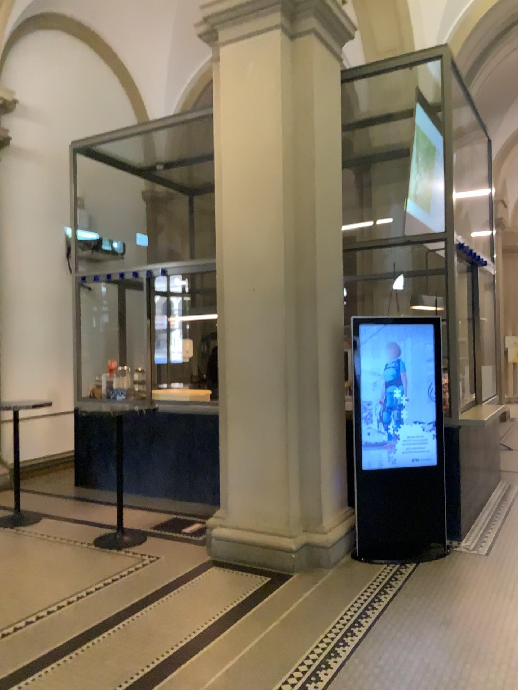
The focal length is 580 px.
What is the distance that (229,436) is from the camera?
452 cm

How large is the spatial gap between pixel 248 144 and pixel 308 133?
459 millimetres

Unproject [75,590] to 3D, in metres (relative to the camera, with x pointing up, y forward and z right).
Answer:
(-1.61, 3.82, -1.20)

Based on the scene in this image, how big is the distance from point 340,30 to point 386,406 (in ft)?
9.79

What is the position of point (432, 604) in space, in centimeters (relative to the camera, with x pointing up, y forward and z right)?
(-158, 356, 106)

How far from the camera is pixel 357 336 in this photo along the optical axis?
448 centimetres

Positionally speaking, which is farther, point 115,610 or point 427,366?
point 427,366

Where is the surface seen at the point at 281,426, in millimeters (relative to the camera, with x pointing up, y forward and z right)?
(-605, 4341, 166)

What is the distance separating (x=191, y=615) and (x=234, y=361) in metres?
1.80

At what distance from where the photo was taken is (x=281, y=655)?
301 centimetres

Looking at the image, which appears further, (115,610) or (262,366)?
(262,366)

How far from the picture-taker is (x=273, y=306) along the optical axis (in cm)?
431

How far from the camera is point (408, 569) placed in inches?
163

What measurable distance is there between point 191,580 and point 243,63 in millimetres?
3816

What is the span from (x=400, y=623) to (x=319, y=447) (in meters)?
1.37

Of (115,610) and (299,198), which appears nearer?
(115,610)

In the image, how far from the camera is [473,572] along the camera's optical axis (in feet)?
13.2

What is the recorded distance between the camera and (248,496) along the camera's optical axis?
4.43m

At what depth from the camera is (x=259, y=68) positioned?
14.3 feet

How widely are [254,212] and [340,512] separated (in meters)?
2.47

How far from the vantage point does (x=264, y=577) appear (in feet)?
13.2
